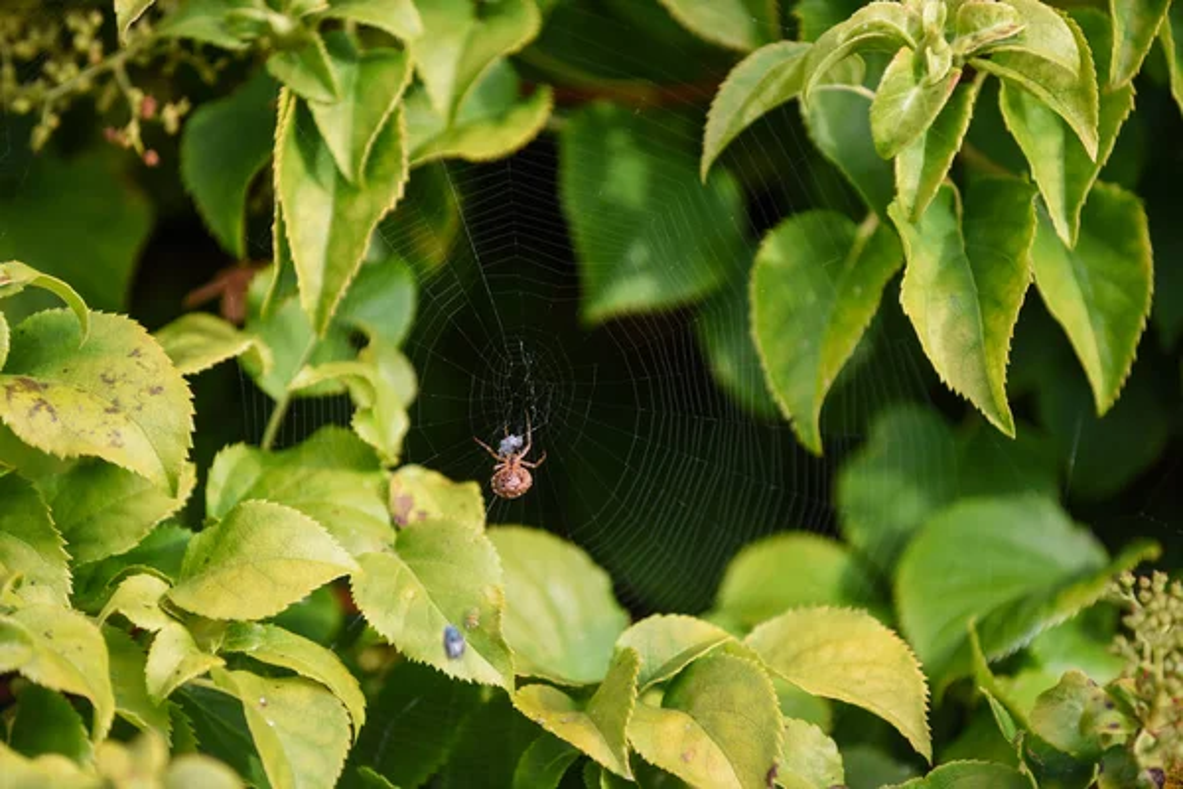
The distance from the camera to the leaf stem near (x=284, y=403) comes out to 0.532m.
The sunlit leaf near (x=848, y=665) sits 0.500m from the camera.
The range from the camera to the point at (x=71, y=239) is 0.589m.
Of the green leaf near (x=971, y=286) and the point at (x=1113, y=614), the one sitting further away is the point at (x=1113, y=614).
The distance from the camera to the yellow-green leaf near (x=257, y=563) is 0.445m.
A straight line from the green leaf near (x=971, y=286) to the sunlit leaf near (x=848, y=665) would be 0.095m long.
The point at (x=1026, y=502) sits 0.593m from the camera.
